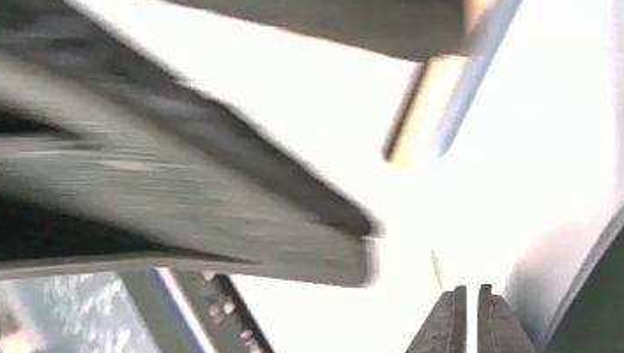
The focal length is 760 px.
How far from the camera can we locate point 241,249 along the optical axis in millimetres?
103

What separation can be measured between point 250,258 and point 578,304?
0.078 m

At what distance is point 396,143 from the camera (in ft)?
0.657

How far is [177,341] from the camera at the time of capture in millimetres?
412

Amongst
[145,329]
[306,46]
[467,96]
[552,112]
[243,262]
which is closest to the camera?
[243,262]

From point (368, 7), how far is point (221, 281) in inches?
9.61

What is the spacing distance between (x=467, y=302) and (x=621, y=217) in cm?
3.4

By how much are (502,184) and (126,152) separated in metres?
0.100

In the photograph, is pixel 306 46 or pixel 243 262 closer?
pixel 243 262

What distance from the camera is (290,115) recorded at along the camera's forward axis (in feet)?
0.814

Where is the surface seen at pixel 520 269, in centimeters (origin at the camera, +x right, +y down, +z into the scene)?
(4.7, 2.1, 16.8)

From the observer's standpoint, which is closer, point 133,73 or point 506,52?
point 133,73

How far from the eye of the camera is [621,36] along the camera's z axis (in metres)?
0.131

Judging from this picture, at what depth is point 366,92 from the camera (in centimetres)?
20.9

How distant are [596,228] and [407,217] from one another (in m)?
0.073

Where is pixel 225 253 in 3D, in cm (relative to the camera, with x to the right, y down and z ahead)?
(-1.1, 1.0, 10.5)

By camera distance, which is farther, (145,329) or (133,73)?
(145,329)

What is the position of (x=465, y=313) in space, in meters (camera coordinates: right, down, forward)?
(0.026, 0.023, 0.126)

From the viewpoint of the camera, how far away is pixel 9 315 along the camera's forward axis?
2.963ft

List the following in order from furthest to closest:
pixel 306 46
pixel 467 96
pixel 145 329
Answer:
pixel 145 329, pixel 306 46, pixel 467 96

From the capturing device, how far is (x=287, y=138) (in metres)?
0.256

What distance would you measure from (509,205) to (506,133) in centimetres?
1.7

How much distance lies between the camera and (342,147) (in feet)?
0.750
